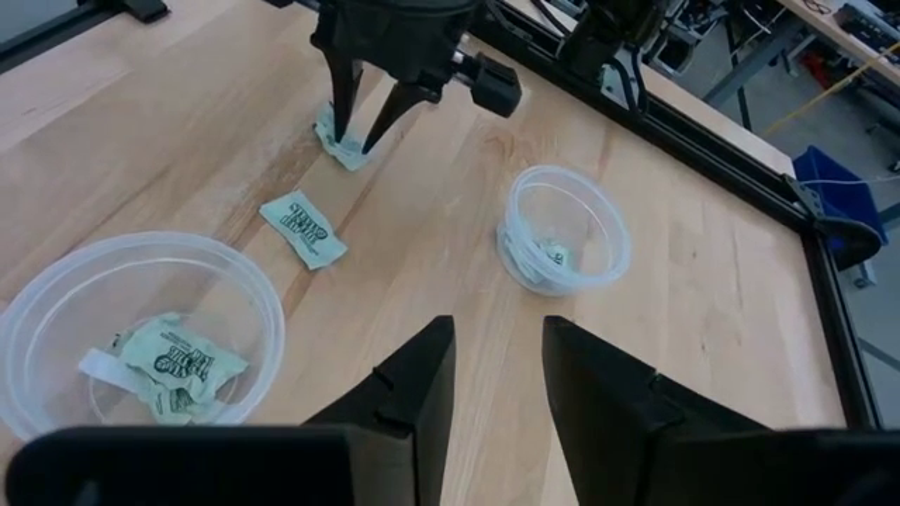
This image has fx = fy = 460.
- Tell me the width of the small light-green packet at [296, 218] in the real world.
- A grasp on the small light-green packet at [296, 218] requires a jaw opening of about 0.03 meters.
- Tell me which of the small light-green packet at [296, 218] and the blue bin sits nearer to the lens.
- Between the blue bin and the small light-green packet at [296, 218], the nearer to the camera turns out to be the small light-green packet.
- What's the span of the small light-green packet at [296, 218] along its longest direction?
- Lengthwise, the small light-green packet at [296, 218] comes in at around 0.06 meters.
